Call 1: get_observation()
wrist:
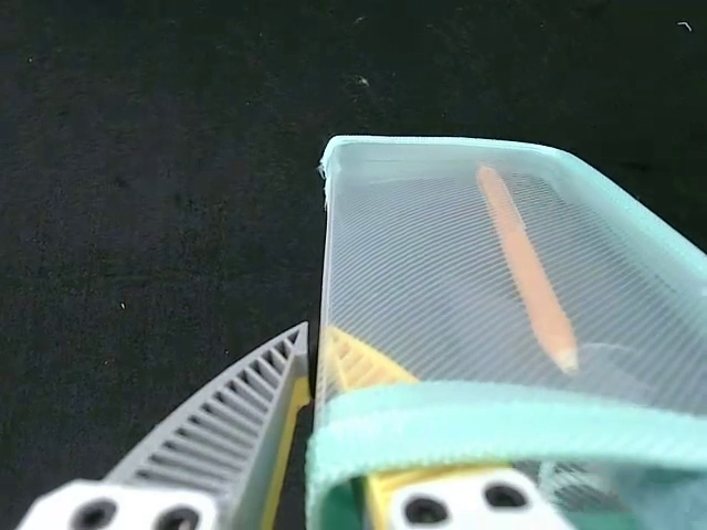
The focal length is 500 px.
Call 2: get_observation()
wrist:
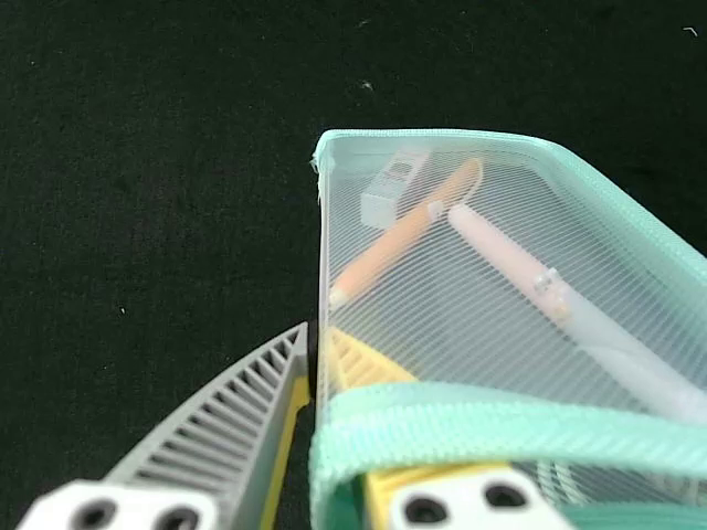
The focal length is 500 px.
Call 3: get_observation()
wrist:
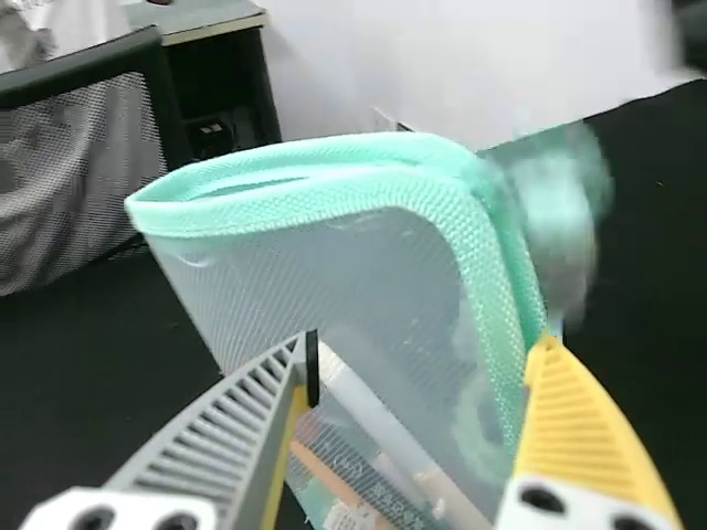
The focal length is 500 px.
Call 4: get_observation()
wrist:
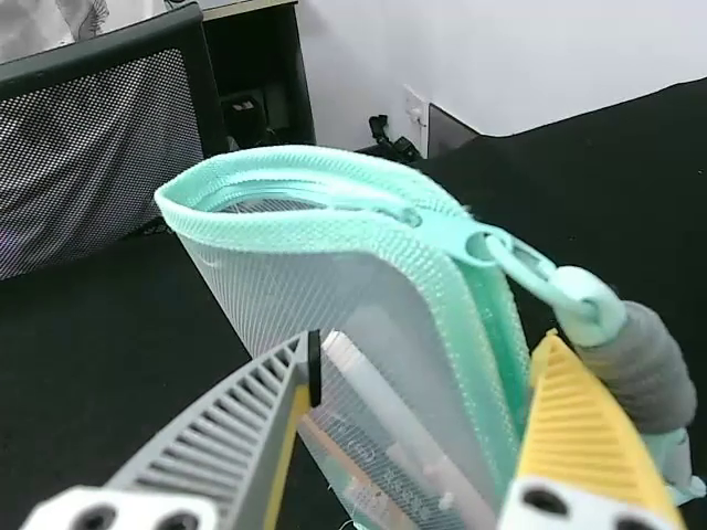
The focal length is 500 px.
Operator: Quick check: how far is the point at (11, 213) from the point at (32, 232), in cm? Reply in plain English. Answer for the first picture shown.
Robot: Approximately 2.4cm.
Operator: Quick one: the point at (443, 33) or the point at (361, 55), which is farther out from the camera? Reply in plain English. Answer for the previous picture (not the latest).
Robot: The point at (361, 55) is more distant.
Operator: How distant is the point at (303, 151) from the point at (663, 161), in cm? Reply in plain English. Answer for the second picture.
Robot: They're about 20.7cm apart.
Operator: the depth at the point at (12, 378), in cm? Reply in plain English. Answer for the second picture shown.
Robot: Roughly 27.4cm.
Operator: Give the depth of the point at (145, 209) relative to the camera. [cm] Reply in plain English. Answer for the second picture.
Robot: Somewhere near 30.4cm.
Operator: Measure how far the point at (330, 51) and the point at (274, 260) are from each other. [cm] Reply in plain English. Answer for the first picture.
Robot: Looks like 15.5cm.
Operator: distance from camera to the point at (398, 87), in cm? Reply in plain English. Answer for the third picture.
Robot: About 145.1cm.
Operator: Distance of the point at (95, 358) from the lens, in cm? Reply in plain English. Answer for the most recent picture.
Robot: Its depth is about 41.6cm.
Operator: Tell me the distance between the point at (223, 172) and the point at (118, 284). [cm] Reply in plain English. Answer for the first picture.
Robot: ~9.3cm
